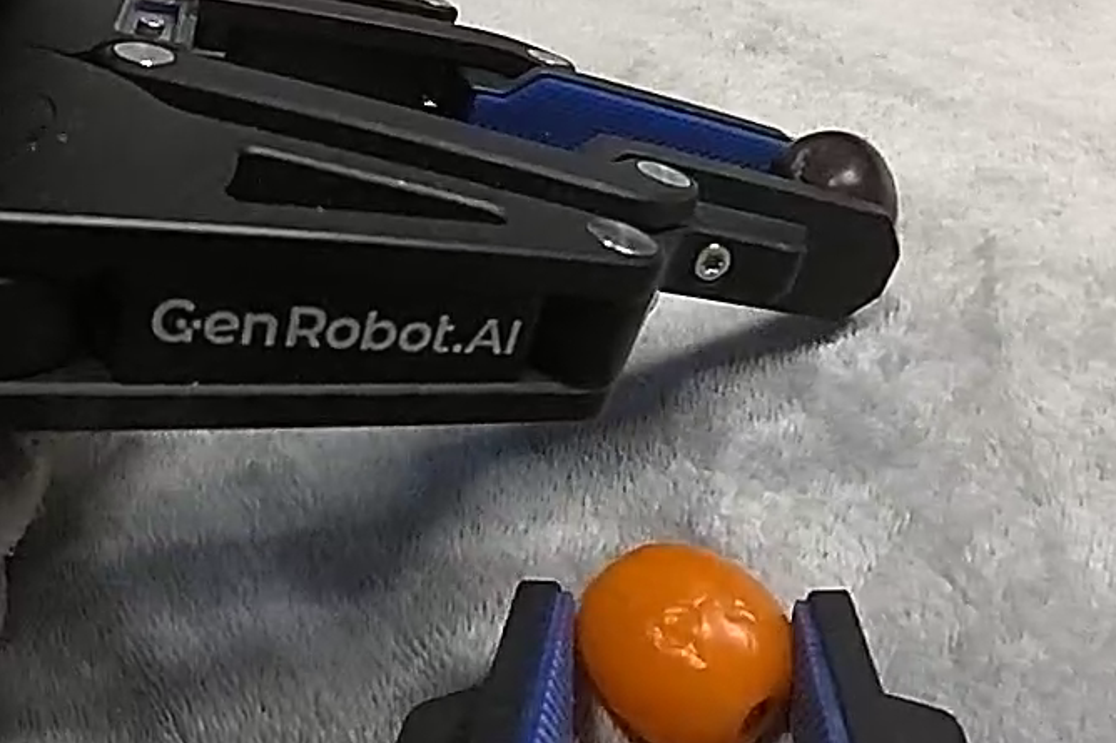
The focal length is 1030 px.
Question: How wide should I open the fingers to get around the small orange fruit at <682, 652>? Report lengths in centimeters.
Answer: About 3.0cm.

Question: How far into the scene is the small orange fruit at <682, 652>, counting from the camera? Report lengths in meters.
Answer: About 0.116m.

